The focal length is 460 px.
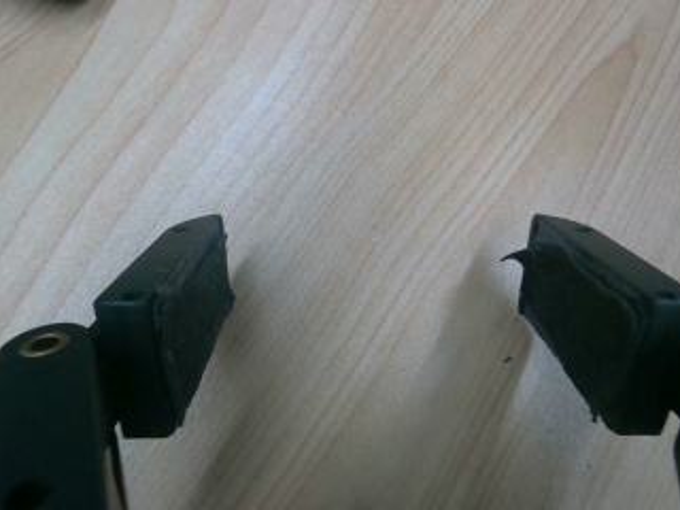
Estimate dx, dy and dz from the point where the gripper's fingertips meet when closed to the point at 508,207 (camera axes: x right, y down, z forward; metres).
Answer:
(0.030, -0.018, 0.001)

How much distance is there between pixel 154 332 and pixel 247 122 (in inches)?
2.77

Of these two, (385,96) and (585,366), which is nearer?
(585,366)

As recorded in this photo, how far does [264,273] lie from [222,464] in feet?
0.135

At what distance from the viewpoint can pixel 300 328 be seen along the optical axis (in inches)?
4.06

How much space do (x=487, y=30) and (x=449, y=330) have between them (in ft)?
0.288

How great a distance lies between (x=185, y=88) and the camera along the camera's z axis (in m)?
0.121

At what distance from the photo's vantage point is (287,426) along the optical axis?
9.7 cm

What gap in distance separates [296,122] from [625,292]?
0.084 metres

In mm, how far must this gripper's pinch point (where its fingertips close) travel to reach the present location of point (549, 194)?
47

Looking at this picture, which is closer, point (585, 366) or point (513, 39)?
point (585, 366)

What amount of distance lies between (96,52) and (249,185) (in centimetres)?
5.8

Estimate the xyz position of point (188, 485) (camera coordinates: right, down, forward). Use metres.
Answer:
(-0.031, 0.047, 0.093)

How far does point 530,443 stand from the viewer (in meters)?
0.097

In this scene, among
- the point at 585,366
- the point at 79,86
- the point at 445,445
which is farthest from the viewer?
the point at 79,86

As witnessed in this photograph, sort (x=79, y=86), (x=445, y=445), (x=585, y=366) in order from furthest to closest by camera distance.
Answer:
(x=79, y=86) > (x=445, y=445) > (x=585, y=366)

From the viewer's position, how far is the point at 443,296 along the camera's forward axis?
4.19 inches

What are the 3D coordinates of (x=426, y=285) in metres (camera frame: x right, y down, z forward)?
(0.020, 0.007, 0.107)

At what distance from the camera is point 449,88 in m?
0.124

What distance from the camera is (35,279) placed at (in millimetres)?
104

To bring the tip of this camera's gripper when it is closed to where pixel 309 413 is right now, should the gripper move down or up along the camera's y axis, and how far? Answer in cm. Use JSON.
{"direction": "down", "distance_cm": 2.7}

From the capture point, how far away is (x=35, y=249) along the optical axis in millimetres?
106

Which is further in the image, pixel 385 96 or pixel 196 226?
pixel 385 96

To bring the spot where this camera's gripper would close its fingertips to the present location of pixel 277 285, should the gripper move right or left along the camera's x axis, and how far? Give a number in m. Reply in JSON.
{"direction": "left", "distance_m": 0.026}

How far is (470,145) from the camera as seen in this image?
119 millimetres

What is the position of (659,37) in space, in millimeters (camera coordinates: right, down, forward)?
(94, -64, 133)
